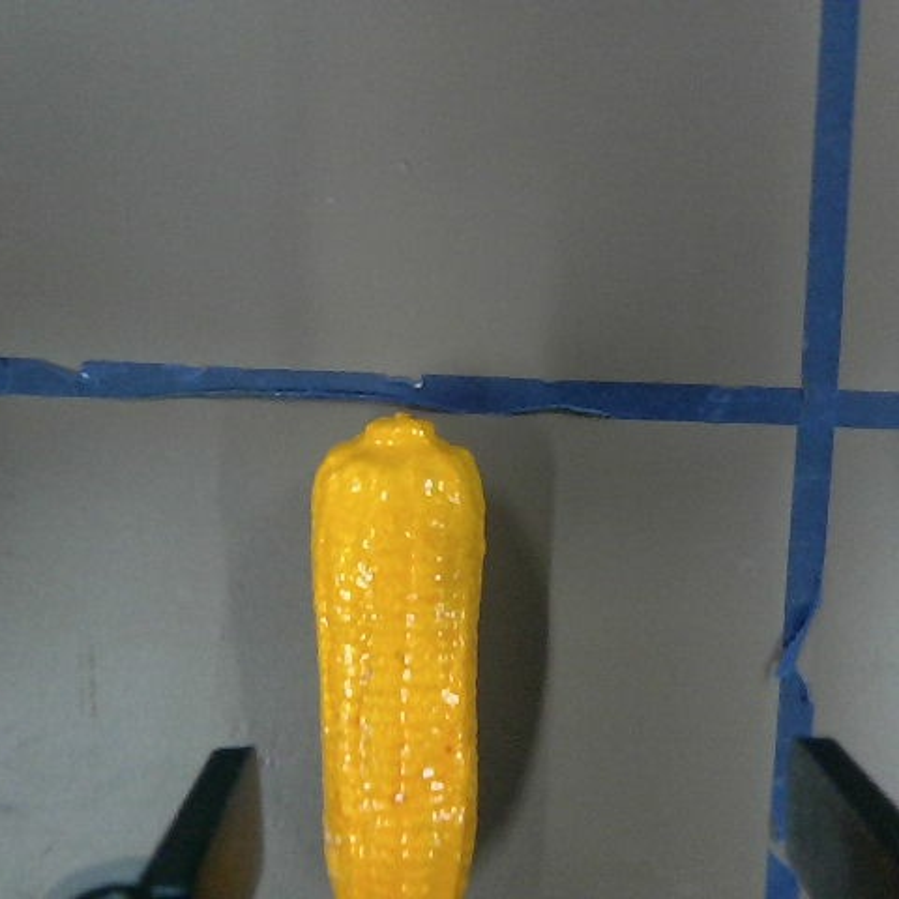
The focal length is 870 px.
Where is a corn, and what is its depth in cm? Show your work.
Pixel: (397, 495)
Opposite edges: (319, 656), (476, 656)
Size in pixels = 476 - 319 = 157 px
Actual size ~ 3.6 cm
Depth = focal length * actual size / size in pixels = 870 * 3.6 / 157 = 19.9 cm
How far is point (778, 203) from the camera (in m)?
0.223
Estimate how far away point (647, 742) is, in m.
0.235
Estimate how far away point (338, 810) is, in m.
0.203
